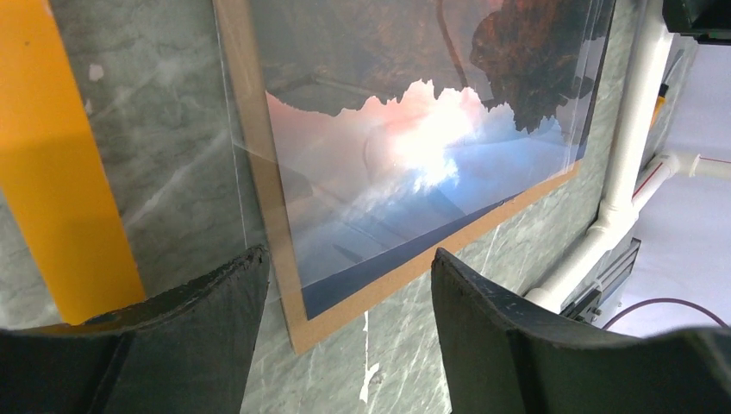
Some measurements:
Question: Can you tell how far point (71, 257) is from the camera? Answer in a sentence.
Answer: Point (71, 257) sits about 9.9cm away.

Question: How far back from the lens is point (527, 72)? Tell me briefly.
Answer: 24.6cm from the camera.

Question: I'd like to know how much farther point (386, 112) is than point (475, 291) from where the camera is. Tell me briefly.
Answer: Something like 8.1cm.

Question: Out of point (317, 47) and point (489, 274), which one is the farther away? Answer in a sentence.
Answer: Point (489, 274) is deeper.

